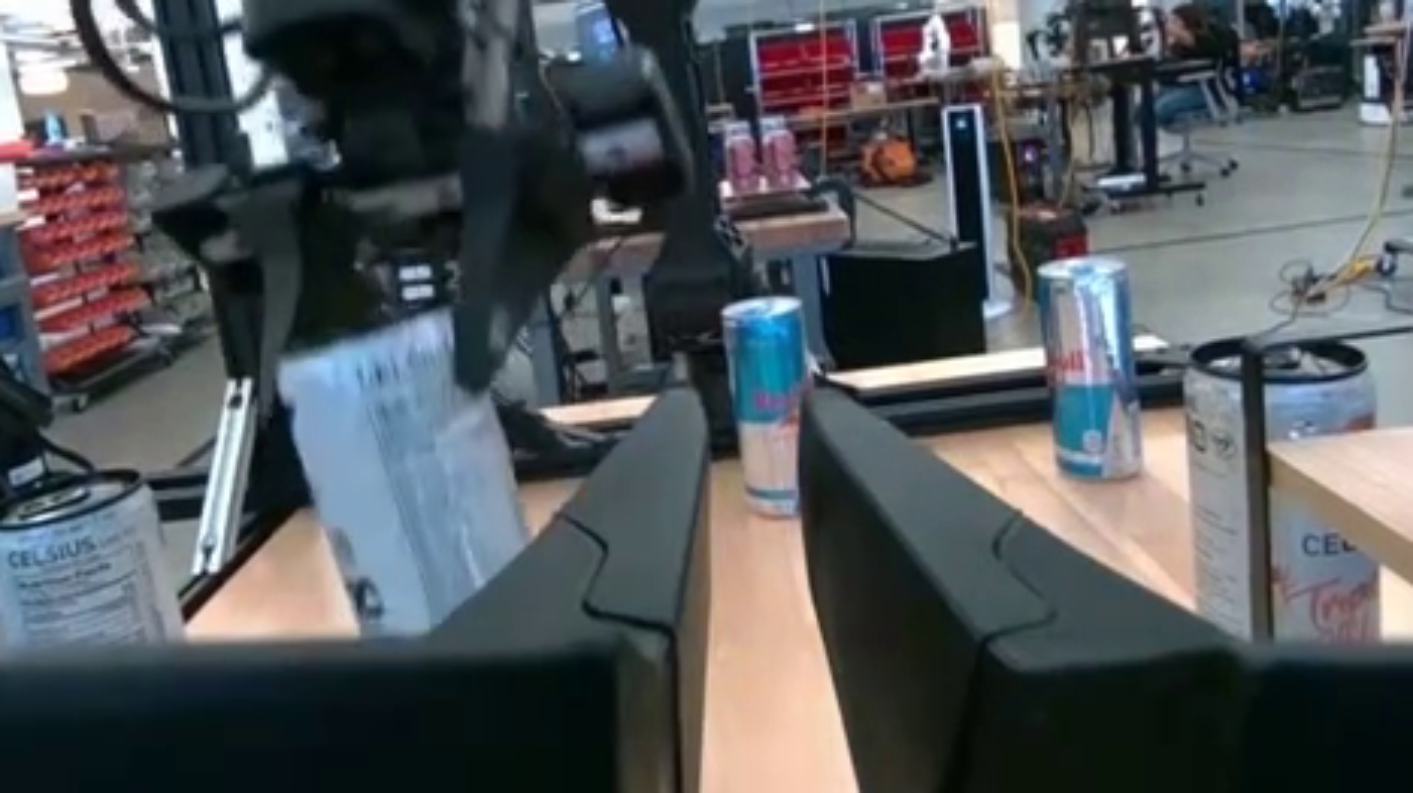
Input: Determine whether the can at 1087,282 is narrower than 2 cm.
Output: nope
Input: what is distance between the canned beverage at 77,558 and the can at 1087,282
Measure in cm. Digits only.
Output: 54.0
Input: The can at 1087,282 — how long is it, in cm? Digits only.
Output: 14.0
